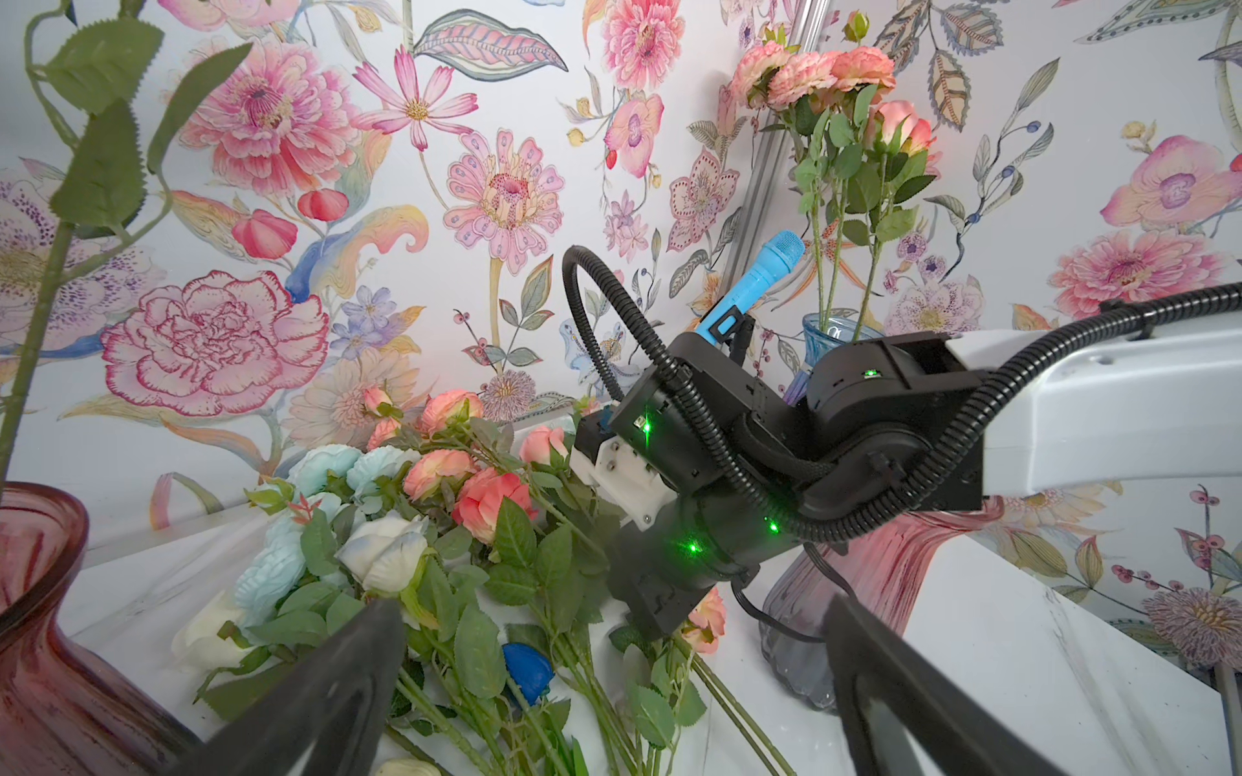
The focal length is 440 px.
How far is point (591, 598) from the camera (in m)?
0.391
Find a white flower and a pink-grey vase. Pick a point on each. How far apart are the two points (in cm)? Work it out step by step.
White flower: at (381, 553), depth ≈ 32.0 cm
Pink-grey vase: at (886, 564), depth ≈ 29.9 cm
Difference in the image plane ≈ 35.8 cm
Depth difference = 32.0 − 29.9 = 2.1 cm
Total distance = √(difference in the image plane² + depth difference²) = √(35.8² + 2.1²) = 35.9 cm
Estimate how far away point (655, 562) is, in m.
0.286
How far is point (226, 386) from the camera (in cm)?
40.5
